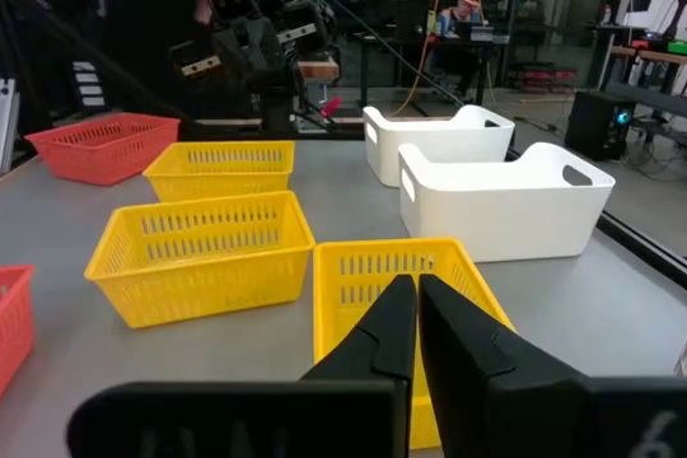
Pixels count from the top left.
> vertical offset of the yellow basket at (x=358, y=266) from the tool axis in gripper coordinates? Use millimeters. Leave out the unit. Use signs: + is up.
-76
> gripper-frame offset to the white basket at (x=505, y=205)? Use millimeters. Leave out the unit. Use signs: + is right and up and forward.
[94, -55, 253]
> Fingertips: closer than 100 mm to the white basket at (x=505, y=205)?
no
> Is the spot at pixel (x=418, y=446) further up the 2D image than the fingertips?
no
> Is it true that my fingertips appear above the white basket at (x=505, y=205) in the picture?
no
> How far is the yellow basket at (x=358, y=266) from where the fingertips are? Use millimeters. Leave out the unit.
193
